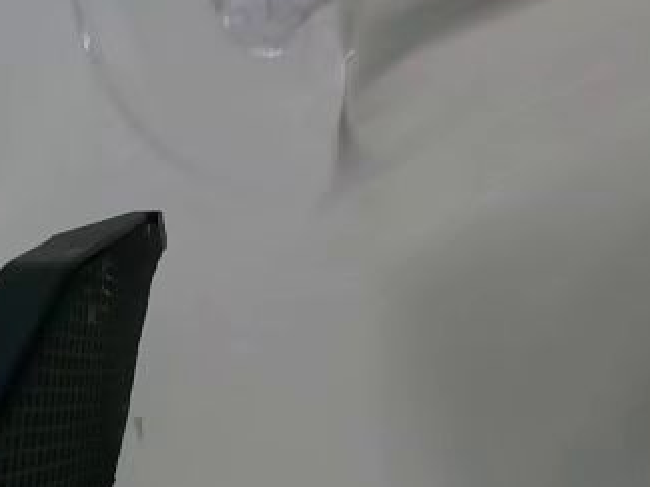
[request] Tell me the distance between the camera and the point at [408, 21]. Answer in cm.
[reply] 17.1
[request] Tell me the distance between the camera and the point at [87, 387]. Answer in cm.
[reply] 7.8
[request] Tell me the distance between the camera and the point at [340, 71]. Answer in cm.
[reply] 18.2
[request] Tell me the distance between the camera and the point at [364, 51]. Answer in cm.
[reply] 17.9
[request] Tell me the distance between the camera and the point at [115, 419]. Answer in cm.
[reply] 8.7
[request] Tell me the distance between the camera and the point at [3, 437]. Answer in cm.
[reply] 6.2
